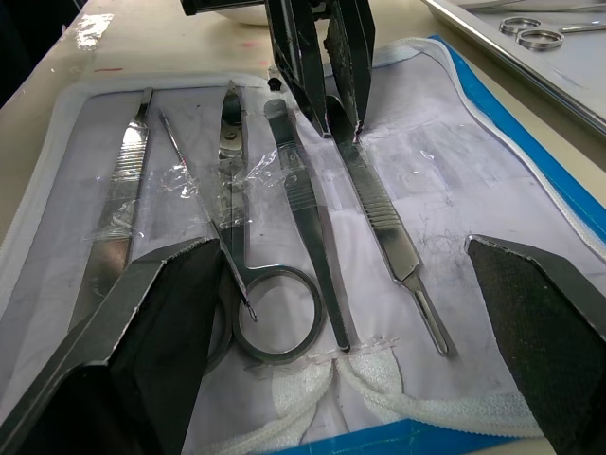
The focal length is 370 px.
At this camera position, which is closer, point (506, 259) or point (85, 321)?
point (85, 321)

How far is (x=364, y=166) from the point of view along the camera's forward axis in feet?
0.446

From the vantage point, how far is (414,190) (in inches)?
5.00

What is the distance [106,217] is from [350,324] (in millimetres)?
82

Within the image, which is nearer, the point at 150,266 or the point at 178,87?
the point at 150,266

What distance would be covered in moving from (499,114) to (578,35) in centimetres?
15.9

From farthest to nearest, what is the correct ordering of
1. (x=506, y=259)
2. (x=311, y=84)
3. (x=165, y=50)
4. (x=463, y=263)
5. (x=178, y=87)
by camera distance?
1. (x=165, y=50)
2. (x=178, y=87)
3. (x=311, y=84)
4. (x=463, y=263)
5. (x=506, y=259)

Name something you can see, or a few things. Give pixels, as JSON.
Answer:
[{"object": "ring-handled scissors", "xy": [236, 256]}]

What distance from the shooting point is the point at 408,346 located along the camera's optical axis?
92 mm

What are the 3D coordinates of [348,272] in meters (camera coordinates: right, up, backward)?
(0.013, -0.013, -0.107)

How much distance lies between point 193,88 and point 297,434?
154mm

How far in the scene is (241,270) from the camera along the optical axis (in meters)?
0.106

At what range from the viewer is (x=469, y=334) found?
3.63 inches

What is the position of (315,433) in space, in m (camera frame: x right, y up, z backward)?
(0.003, -0.045, -0.080)

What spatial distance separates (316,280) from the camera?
0.106 m

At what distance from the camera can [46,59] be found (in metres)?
0.227

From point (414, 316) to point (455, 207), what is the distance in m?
0.043

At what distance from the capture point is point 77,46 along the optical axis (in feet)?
0.797
